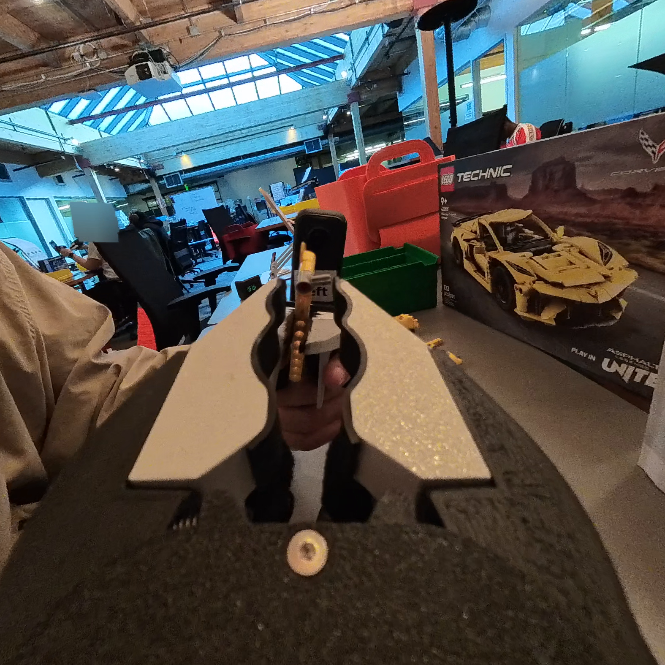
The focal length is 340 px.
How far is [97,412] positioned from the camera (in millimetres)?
381

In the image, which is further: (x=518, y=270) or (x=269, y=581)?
(x=518, y=270)

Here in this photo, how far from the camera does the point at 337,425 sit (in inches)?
10.74

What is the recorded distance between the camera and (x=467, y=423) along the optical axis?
7.6 centimetres

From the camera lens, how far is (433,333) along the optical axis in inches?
23.39

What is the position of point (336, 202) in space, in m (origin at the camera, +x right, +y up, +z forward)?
(0.010, 0.361, 0.924)

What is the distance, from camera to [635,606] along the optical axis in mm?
221

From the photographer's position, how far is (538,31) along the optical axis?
454.1 centimetres

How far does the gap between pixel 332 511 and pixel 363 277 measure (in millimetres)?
426

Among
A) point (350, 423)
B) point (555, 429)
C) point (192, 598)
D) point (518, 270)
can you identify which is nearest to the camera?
point (192, 598)

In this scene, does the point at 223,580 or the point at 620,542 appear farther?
the point at 620,542

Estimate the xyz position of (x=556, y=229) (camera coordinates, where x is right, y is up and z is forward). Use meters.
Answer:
(0.259, 0.122, 0.406)

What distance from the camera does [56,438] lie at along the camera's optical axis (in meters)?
0.369

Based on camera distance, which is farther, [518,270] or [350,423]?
[518,270]

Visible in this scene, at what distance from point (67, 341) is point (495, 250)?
22.67 inches

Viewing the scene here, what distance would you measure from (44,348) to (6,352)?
0.145 ft

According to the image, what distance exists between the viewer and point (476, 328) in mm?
582

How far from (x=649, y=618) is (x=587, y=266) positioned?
0.305 m

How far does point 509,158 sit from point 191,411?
510mm

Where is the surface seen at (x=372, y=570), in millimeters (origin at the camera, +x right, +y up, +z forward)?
(5, -33, 50)

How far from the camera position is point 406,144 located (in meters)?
0.794

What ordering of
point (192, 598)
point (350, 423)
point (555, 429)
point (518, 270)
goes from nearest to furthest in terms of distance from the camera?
point (192, 598), point (350, 423), point (555, 429), point (518, 270)

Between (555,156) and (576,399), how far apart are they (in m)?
0.267
